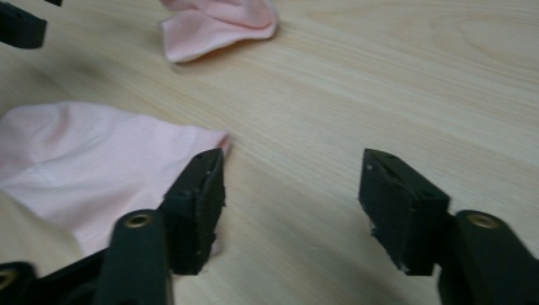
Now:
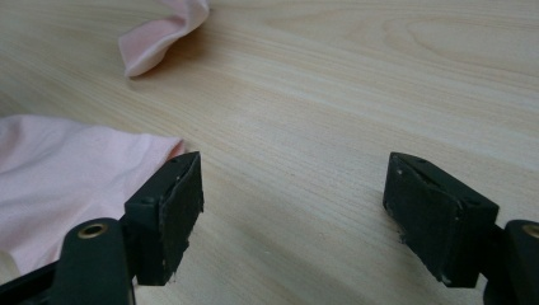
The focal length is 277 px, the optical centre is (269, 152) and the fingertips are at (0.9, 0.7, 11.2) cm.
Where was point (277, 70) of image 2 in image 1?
[320, 67]
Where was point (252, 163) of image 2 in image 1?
[296, 160]
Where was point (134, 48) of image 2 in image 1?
[176, 39]
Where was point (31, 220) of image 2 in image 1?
[90, 204]
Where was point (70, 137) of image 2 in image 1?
[118, 126]
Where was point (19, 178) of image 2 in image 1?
[75, 164]
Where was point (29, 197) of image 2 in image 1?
[87, 183]
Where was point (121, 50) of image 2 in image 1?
[164, 39]
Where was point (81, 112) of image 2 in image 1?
[124, 100]
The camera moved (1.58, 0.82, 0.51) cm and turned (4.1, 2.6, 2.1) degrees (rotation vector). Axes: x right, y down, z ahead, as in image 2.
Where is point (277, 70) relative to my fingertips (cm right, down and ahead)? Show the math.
In image 1: (320, 67)
Lens distortion: small
With the camera's turn undone = (320, 67) rotated by (-4.1, -2.6, -2.1) degrees = (304, 87)
Parallax in x = 304 - 277 = 27 px
Pixels from centre = 304 - 269 = 35 px
Depth = (focal length * move right - pixels from centre * move ahead) / parallax = (277 * 1.58 - 35 * 0.51) / 27 = (437.66 - 17.85) / 27 = 419.81 / 27 = 15.5 cm
Right of the camera = (x - centre x) * depth / focal length = (277 - 269) * 15.5 / 277 = 0.4 cm
Down from the camera = (y - centre y) * depth / focal length = (70 - 152) * 15.5 / 277 = -4.6 cm
From the fingertips = (right, down, depth) - fingertips = (0.4, -4.6, 15.5) - (0.9, 0.7, 11.2) = (-0.5, -5.3, 4.3) cm
Between the fingers? no
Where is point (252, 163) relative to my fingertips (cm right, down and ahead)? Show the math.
In image 1: (296, 160)
Lens distortion: small
With the camera's turn undone = (296, 160) rotated by (-4.1, -2.6, -2.1) degrees = (284, 179)
Parallax in x = 284 - 252 = 32 px
Pixels from centre = 284 - 269 = 15 px
Depth = (focal length * move right - pixels from centre * move ahead) / parallax = (277 * 1.58 - 15 * 0.51) / 32 = (437.66 - 7.65) / 32 = 430.01 / 32 = 13.4 cm
Right of the camera = (x - centre x) * depth / focal length = (252 - 269) * 13.4 / 277 = -0.8 cm
Down from the camera = (y - centre y) * depth / focal length = (163 - 152) * 13.4 / 277 = 0.5 cm
From the fingertips = (right, down, depth) - fingertips = (-0.8, 0.5, 13.4) - (0.9, 0.7, 11.2) = (-1.7, -0.2, 2.2) cm
Between the fingers? no
